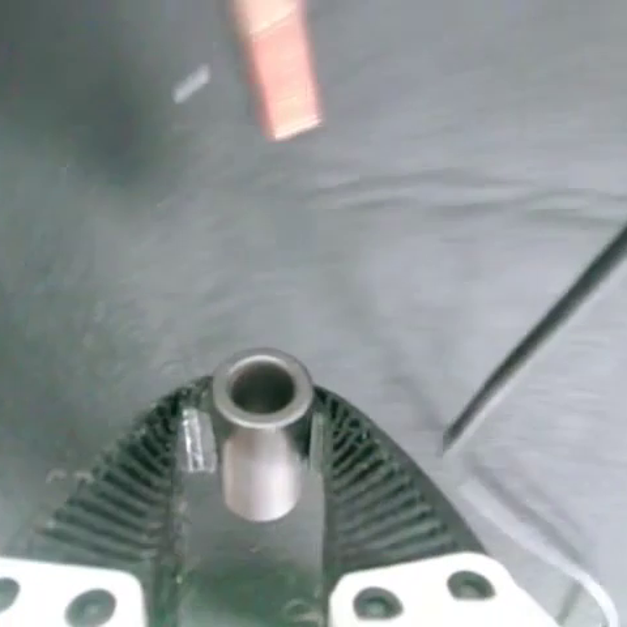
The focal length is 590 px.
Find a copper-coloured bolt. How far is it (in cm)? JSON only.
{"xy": [277, 64], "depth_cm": 14.6}
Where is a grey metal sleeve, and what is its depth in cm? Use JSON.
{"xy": [257, 460], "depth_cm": 11.7}
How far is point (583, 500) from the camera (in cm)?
22.2
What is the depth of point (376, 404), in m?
0.201
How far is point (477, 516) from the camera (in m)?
0.226
